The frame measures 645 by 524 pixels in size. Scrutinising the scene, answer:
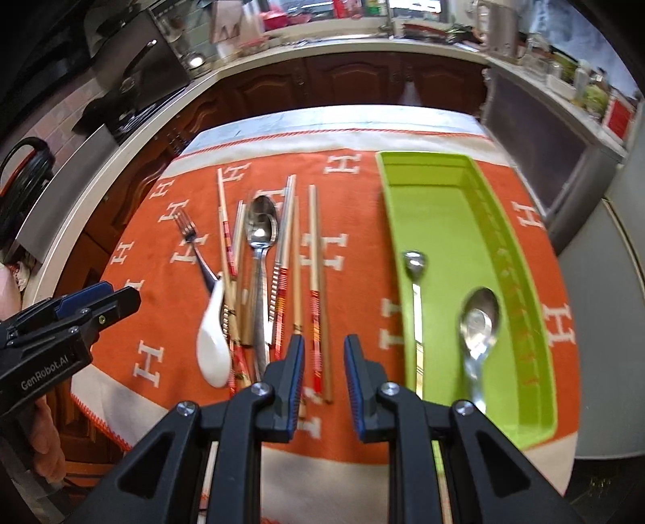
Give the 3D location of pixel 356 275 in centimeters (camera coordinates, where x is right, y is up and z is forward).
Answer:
(3.0, 0.2, 23.1)

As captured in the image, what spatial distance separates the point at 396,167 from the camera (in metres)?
0.262

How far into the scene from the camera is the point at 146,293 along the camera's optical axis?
26.2 cm

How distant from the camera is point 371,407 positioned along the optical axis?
0.073 meters

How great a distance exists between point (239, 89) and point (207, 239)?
876 mm

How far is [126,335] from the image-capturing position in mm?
236

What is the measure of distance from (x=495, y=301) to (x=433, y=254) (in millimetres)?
77

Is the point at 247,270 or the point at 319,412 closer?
the point at 319,412

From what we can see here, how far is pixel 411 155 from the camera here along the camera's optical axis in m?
0.248

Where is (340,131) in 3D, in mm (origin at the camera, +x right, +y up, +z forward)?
(28, 248, 369)

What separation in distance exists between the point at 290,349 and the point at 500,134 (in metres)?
1.010

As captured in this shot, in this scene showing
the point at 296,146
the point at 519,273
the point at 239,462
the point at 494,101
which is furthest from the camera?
the point at 494,101

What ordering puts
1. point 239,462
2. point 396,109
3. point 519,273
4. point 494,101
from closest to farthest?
1. point 239,462
2. point 519,273
3. point 396,109
4. point 494,101

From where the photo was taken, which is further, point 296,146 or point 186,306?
point 296,146

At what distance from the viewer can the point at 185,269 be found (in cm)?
26.9

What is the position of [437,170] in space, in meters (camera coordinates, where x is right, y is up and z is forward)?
(0.136, 0.128, 0.257)

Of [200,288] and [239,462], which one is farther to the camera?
[200,288]

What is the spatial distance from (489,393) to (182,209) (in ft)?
1.472

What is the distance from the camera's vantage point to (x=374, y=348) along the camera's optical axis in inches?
7.64

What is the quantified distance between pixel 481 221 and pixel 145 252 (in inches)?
17.66

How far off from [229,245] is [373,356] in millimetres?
192

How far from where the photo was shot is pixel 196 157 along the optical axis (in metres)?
0.419

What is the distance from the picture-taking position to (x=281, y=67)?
677mm
